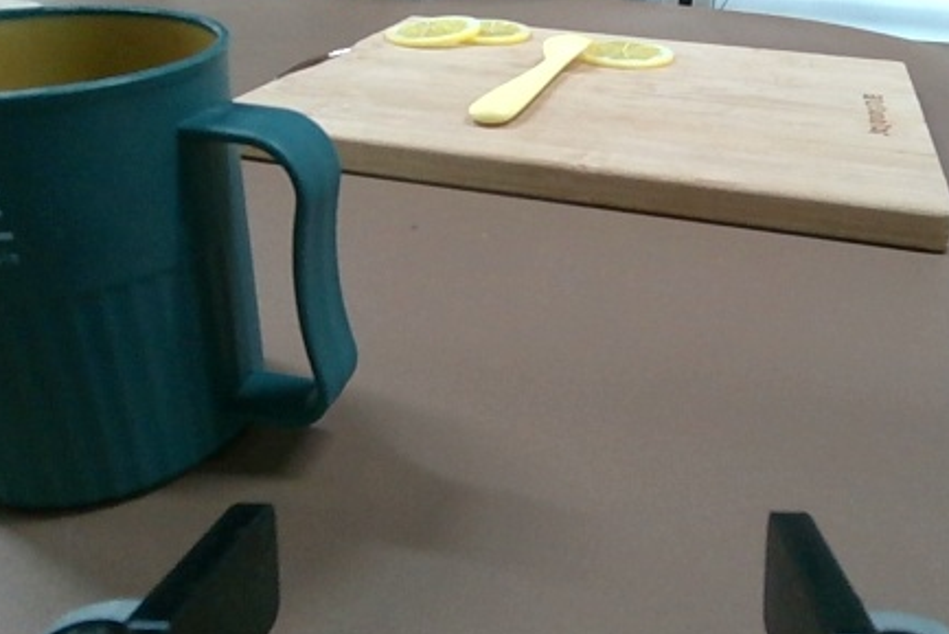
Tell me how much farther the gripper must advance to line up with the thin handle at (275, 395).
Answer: Approximately 0.041 m
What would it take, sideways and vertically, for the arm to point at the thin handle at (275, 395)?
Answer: Left: 0.062 m, then up: 0.020 m
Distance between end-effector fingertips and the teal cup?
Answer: Approximately 0.104 m
